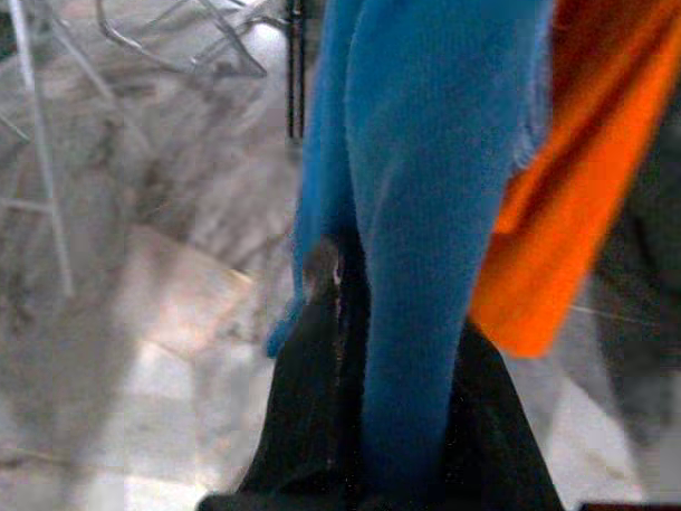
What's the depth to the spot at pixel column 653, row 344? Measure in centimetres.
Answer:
85.1 centimetres.
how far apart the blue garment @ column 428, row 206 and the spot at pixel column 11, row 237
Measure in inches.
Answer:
48.1 inches.
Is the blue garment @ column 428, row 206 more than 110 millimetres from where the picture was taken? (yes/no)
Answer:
No.
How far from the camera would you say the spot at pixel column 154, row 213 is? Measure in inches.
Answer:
41.2 inches.
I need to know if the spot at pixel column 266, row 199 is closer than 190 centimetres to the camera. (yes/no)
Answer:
Yes.
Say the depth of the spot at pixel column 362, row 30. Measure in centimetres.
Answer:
6.5 centimetres.
